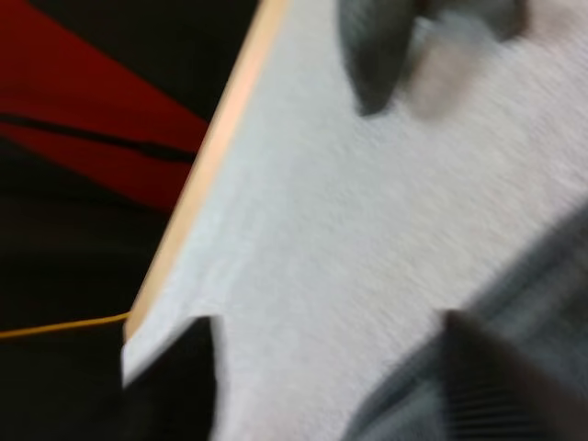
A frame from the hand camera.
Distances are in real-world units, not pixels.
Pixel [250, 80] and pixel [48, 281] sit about 74.8 cm from each other.
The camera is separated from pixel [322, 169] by 36.2 cm.
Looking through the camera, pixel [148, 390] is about 9.6 cm away.
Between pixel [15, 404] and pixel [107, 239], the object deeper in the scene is pixel [107, 239].
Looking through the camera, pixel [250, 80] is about 48.8 cm away.
